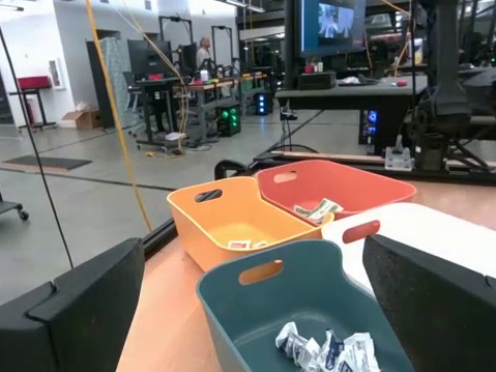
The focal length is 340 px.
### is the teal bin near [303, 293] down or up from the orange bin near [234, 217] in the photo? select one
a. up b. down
b

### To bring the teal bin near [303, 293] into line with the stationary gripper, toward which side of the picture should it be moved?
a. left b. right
a

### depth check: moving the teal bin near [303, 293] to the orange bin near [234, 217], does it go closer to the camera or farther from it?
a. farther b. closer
a

